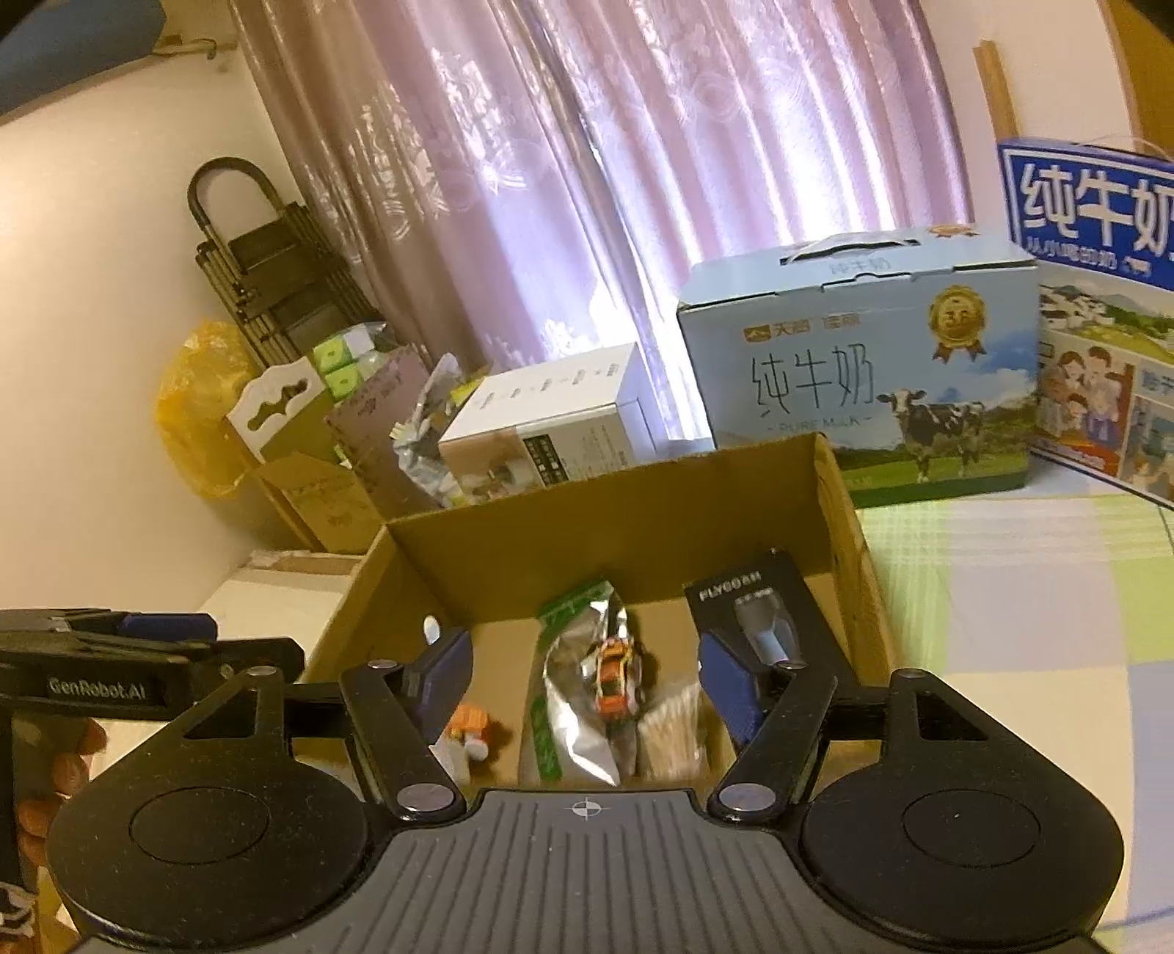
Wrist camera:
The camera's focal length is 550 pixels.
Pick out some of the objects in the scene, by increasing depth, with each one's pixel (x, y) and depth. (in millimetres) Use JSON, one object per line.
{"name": "light blue milk carton box", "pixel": [914, 351], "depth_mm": 323}
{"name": "silver foil snack bag", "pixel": [584, 693], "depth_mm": 342}
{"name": "orange toy car", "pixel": [468, 725], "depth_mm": 354}
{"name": "orange toy car", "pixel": [618, 667], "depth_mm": 356}
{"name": "open cardboard box", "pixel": [654, 530], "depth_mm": 382}
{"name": "white cardboard box", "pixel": [594, 413], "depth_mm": 442}
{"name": "yellow plastic bag", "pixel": [205, 381], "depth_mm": 1177}
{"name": "purple curtain", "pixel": [511, 183], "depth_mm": 1267}
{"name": "folded metal step ladder", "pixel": [282, 282], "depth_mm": 1488}

